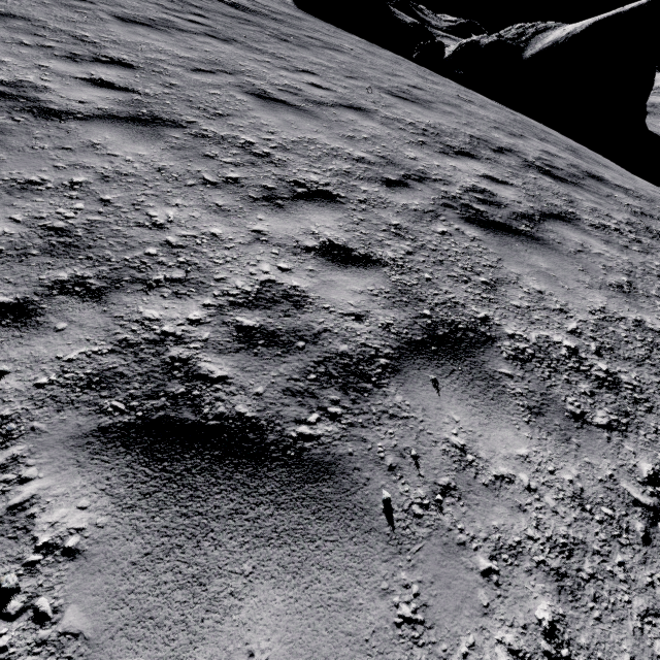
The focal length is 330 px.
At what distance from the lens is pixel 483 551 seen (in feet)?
5.04

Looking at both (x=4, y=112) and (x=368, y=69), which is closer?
(x=4, y=112)

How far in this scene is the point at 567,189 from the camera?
6324 millimetres

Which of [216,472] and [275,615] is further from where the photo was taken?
[216,472]

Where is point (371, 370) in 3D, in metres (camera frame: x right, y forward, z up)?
(0.27, 2.11, -0.26)

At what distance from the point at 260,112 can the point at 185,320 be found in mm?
4261

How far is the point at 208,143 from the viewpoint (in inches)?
149

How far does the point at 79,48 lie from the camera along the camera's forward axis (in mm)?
4914

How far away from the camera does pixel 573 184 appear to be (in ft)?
22.1

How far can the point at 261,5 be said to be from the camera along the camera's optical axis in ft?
41.6

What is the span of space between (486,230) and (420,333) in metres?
2.31

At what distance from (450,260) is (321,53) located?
943 centimetres

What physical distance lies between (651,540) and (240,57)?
30.3 ft

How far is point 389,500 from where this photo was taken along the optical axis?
1561 millimetres

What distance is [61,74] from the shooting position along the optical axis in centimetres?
412

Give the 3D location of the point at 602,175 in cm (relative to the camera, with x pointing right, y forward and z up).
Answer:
(664, 804, 376)

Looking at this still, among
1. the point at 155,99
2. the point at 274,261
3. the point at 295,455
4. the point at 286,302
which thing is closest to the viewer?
the point at 295,455

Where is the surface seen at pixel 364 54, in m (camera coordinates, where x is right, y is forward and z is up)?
(1.17, 11.20, 9.37)

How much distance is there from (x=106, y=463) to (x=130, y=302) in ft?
3.25

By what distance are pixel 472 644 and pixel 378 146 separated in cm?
558

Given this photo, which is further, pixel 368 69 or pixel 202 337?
pixel 368 69

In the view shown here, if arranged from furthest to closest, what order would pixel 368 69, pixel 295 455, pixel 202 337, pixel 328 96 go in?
1. pixel 368 69
2. pixel 328 96
3. pixel 202 337
4. pixel 295 455

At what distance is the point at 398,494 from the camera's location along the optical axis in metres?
1.62
